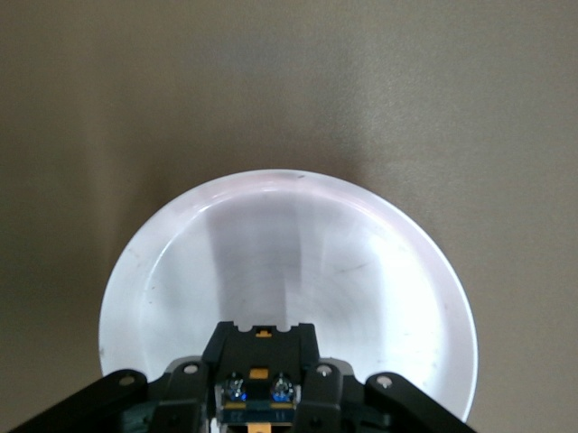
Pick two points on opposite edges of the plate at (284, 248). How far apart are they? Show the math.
Actual span ≈ 17.1 cm
Edges: (117, 262), (469, 306)
Span in pixels = √((469 − 117)² + (306 − 262)²) = 355 px
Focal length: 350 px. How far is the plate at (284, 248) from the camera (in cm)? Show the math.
Distance = focal length × actual span / span in pixels = 350 × 17.1 / 355 = 16.9 cm
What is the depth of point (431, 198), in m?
0.172
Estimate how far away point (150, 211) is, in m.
0.184
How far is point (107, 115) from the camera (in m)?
0.179
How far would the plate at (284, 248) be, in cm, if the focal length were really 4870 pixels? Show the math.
Distance = focal length × actual span / span in pixels = 4870 × 17.1 / 355 = 234.6 cm
